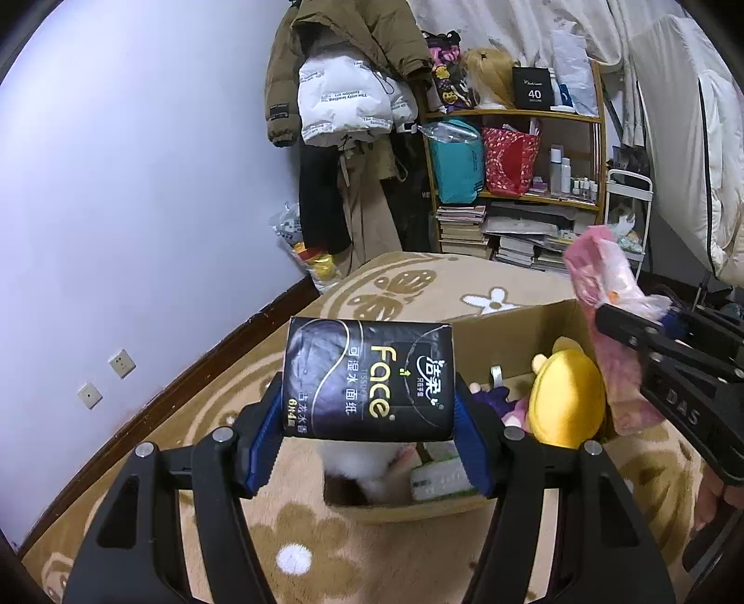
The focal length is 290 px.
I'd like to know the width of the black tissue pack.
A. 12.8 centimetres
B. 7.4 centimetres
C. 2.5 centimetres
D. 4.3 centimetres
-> D
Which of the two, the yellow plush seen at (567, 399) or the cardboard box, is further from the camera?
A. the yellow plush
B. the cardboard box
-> B
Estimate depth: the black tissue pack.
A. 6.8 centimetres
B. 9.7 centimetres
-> B
